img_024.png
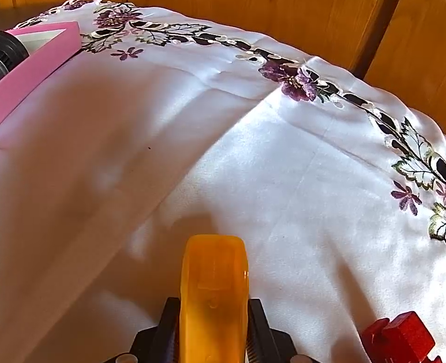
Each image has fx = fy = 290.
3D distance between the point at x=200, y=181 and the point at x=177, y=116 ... 57 millimetres
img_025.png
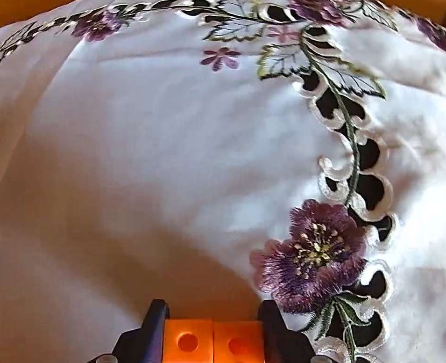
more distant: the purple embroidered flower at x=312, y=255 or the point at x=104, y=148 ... the point at x=104, y=148
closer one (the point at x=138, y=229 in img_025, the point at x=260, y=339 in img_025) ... the point at x=260, y=339 in img_025
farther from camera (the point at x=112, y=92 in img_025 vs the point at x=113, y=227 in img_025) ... the point at x=112, y=92 in img_025
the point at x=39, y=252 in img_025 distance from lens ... 132 millimetres
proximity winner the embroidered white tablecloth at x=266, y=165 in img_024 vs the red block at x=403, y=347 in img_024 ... the red block
